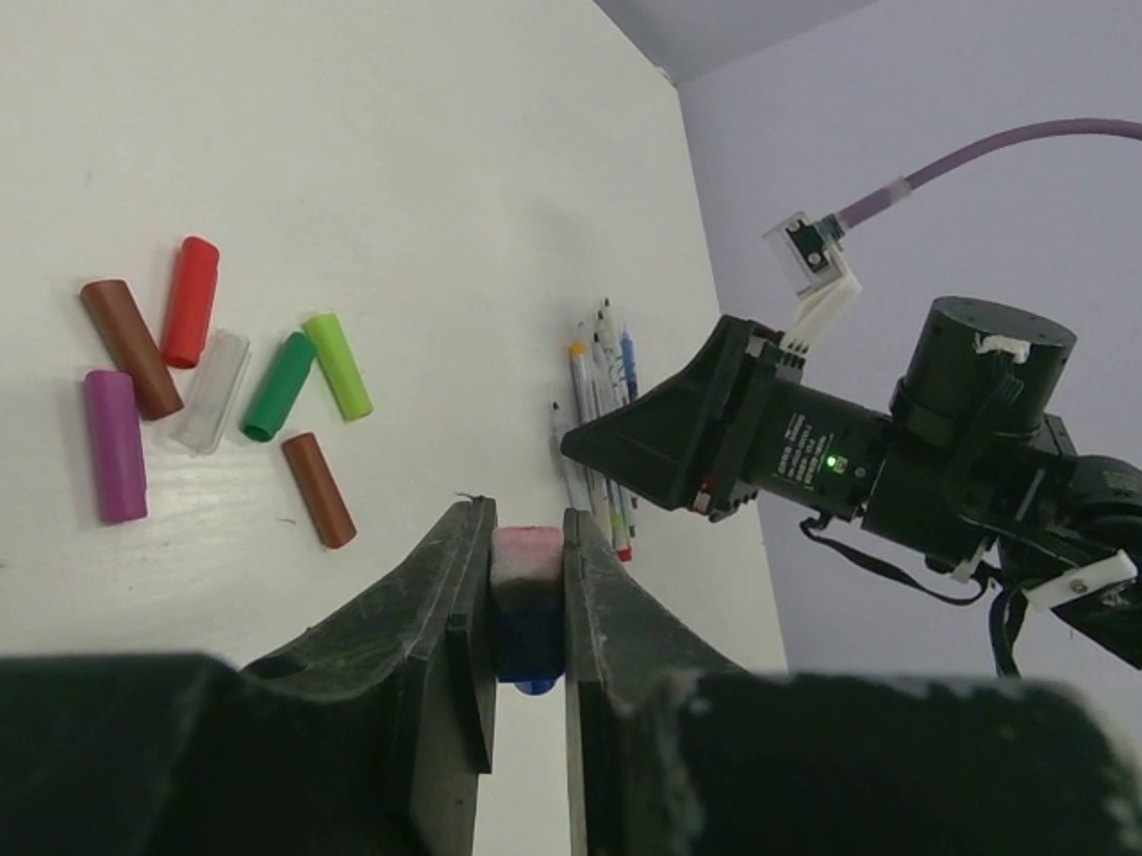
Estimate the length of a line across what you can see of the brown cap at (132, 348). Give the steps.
Physical size ≈ 4.1 cm
Edge pixels: (98, 280), (165, 414)
Size in pixels = √((165 - 98)² + (414 - 280)²) = 150 px
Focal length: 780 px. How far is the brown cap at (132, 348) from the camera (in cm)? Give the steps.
Distance = focal length × physical size / size in pixels = 780 × 4.1 / 150 = 21.3 cm
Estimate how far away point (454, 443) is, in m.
0.360
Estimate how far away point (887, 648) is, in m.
0.756
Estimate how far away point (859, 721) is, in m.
0.032
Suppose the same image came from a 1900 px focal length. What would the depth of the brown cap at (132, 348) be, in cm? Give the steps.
Distance = focal length × physical size / size in pixels = 1900 × 4.1 / 150 = 51.9 cm
